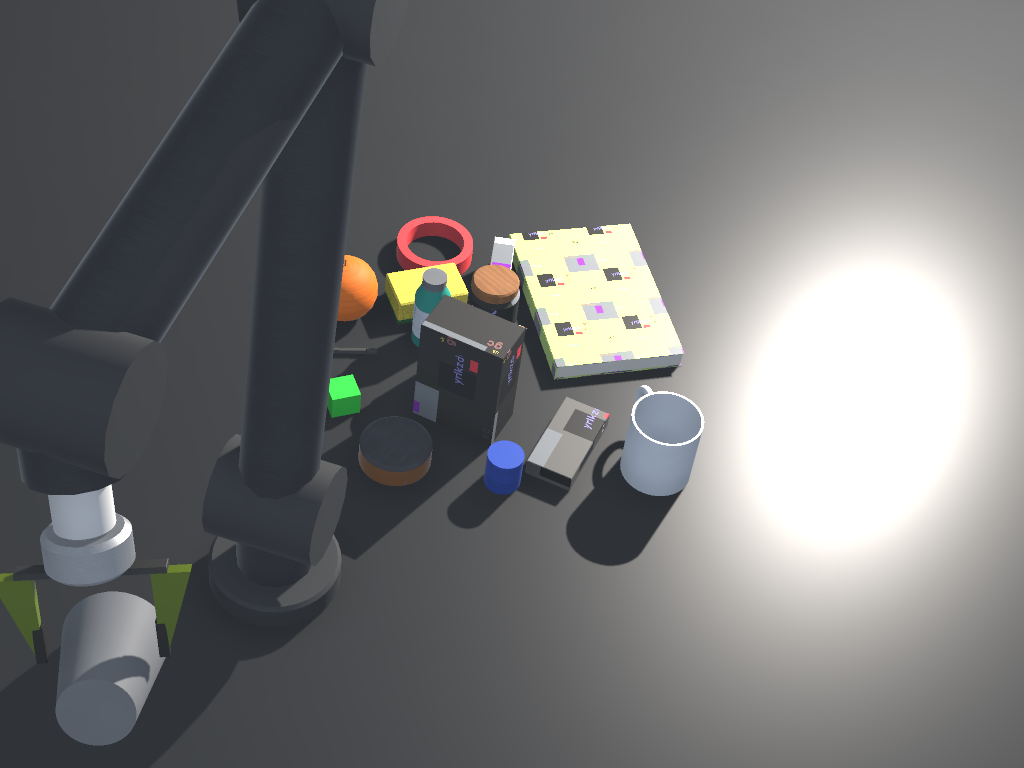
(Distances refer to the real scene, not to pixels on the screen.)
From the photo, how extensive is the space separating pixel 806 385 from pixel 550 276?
356 millimetres

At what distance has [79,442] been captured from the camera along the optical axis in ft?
4.266

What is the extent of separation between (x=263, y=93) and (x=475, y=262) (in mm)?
926

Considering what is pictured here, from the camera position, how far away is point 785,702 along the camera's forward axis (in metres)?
1.907

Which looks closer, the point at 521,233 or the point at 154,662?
the point at 154,662

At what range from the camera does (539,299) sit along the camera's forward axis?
226.4cm

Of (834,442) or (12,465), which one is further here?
(834,442)

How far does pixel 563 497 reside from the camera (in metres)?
2.072

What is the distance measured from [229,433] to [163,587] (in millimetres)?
676

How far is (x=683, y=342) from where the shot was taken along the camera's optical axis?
7.448 ft

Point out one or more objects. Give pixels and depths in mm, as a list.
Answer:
- mug (653,457): 2042 mm

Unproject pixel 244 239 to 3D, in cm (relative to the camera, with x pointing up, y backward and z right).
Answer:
(18.9, -231.7, -34.9)

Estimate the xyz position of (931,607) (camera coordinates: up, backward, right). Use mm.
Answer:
(-254, -2016, 477)

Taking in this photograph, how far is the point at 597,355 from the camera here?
86.83 inches

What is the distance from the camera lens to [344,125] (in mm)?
1559

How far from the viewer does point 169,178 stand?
1.381 metres

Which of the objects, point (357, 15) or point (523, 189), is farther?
point (523, 189)

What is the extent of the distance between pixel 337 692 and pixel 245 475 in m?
0.253
